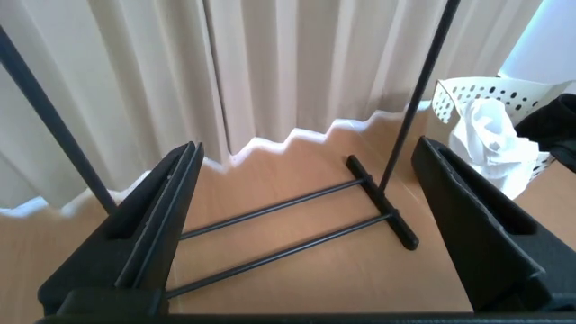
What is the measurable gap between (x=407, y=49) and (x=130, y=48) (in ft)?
3.189

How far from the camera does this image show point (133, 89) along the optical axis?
32.32 inches

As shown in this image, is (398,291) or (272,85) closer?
(398,291)

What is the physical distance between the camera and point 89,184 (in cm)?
55.0

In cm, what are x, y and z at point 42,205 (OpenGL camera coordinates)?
(-84.6, -15.5, -101.8)

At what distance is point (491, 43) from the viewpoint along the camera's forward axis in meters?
1.308

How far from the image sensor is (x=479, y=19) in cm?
117.2

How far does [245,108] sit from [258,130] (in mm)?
142

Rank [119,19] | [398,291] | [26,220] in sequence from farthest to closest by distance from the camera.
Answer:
[26,220]
[398,291]
[119,19]

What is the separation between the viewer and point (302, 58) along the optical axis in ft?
3.381

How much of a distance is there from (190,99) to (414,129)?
98.1 centimetres

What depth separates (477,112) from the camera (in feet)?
2.697

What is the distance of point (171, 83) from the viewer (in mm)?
885

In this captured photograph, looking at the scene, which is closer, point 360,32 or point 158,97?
point 158,97

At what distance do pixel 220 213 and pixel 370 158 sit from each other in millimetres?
631

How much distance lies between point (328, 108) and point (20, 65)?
3.091ft

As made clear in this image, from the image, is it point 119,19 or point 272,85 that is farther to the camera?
point 272,85

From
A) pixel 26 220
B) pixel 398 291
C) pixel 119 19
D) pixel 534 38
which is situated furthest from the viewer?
pixel 534 38

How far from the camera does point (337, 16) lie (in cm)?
91.4

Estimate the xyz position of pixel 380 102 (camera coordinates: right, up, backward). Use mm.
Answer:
(430, 269, -1329)

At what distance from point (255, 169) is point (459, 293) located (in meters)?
0.775

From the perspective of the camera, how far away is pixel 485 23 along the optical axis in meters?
1.206

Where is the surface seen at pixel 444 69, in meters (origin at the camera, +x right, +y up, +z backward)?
(0.712, 0.411, -1.307)
